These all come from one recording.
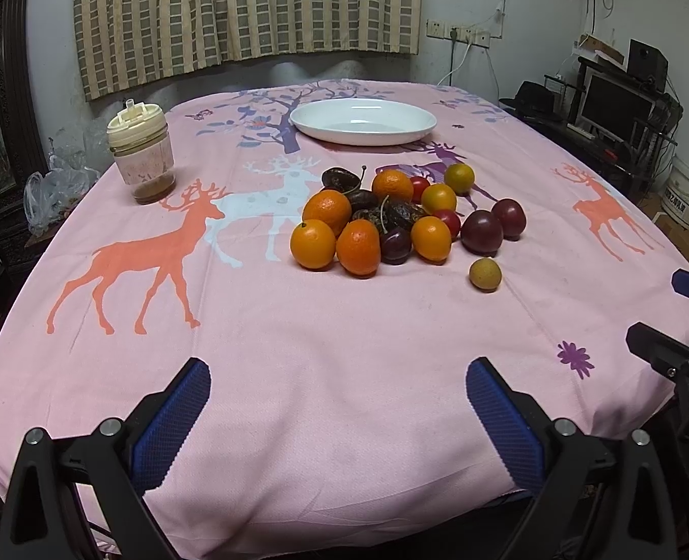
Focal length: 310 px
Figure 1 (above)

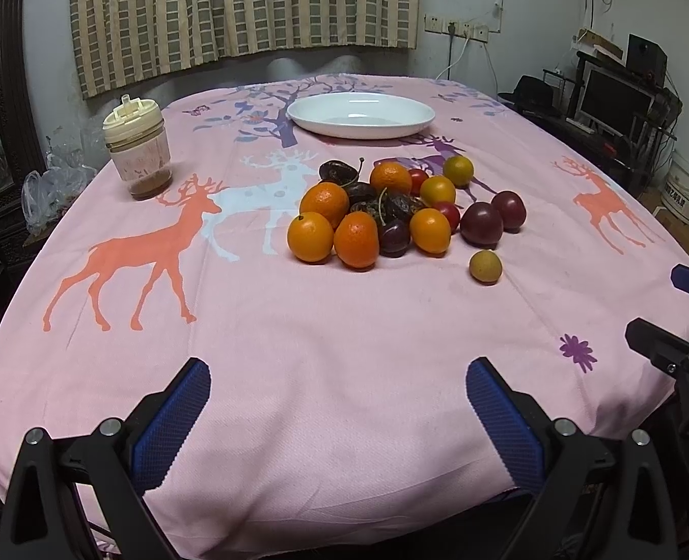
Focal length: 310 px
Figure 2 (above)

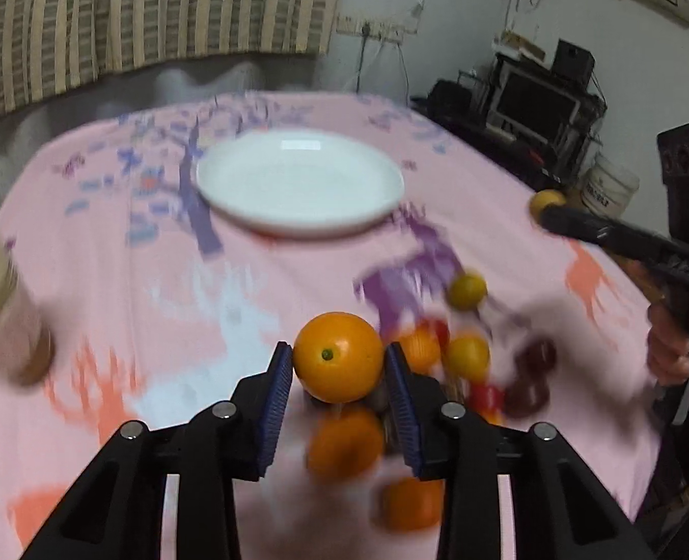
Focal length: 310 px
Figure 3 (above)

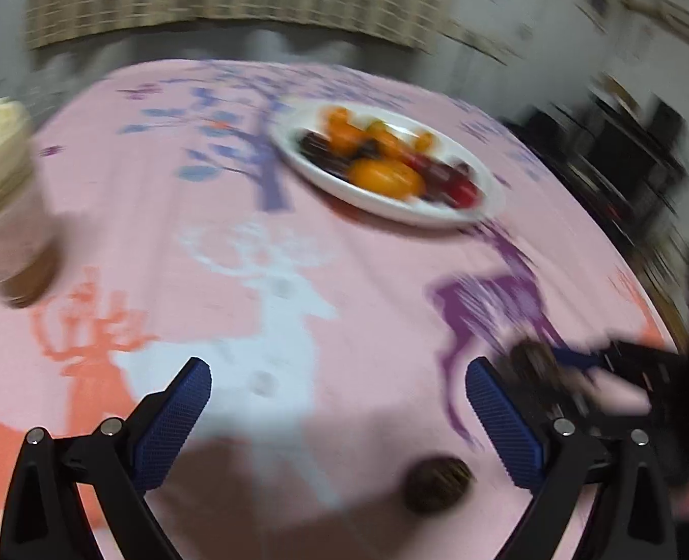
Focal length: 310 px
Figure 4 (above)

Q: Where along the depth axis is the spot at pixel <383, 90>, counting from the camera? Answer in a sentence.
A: I'd say 56.9 cm.
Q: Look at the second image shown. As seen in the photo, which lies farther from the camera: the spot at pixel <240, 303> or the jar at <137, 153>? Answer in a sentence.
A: That's the jar at <137, 153>.
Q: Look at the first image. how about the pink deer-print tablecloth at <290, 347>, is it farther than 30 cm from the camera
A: No.
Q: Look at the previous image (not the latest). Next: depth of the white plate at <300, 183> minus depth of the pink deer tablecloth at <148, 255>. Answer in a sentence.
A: Depth difference is 12.5 cm.
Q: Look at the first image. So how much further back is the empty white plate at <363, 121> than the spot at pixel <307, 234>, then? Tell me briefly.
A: 30.1 cm, approximately.
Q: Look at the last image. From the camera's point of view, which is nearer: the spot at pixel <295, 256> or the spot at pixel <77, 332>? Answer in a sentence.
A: Pretty sure it's the spot at pixel <77, 332>.
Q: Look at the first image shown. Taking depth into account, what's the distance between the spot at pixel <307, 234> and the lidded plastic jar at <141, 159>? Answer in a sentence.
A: That's roughly 25.0 cm.
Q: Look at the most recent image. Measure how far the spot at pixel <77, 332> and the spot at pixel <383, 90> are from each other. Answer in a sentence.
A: They're about 65.7 cm apart.
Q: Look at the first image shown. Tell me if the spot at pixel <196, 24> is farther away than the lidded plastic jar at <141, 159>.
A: Yes.
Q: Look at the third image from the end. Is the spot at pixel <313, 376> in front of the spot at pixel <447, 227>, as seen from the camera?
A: Yes.
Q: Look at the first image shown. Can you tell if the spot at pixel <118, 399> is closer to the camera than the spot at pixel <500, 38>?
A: Yes.
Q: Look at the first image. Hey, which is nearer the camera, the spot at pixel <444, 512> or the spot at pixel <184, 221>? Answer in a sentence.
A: The spot at pixel <444, 512> is nearer.
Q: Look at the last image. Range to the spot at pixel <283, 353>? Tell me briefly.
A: About 16.8 cm from the camera.
